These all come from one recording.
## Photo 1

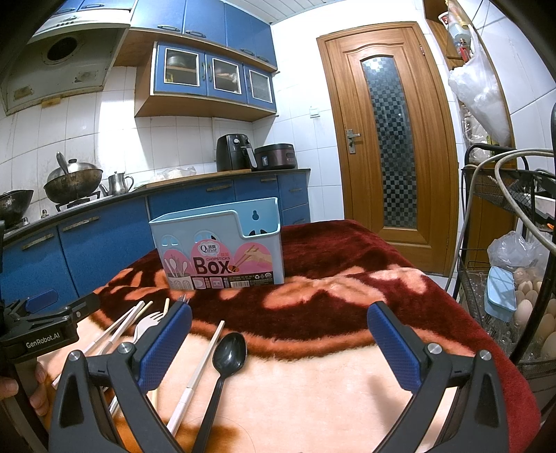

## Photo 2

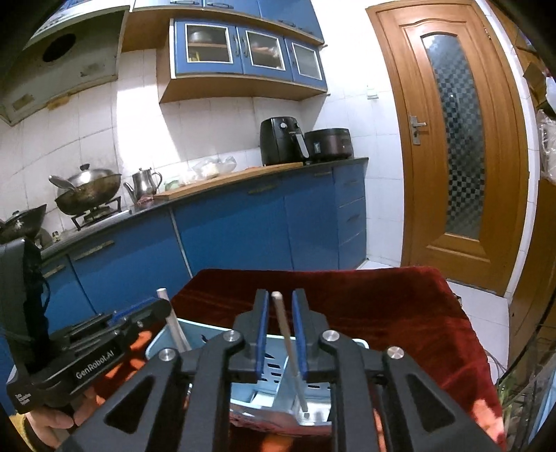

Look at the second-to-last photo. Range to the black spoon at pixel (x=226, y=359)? From where the picture was taken, the black spoon at pixel (x=226, y=359) is about 14.1 cm away.
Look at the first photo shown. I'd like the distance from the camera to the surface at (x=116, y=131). Looking through the camera, the surface at (x=116, y=131) is about 86.2 cm away.
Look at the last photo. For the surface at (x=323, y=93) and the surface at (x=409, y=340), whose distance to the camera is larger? Of the surface at (x=323, y=93) and the surface at (x=409, y=340), the camera is farther from the surface at (x=323, y=93).
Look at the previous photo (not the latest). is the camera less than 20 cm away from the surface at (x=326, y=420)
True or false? True.
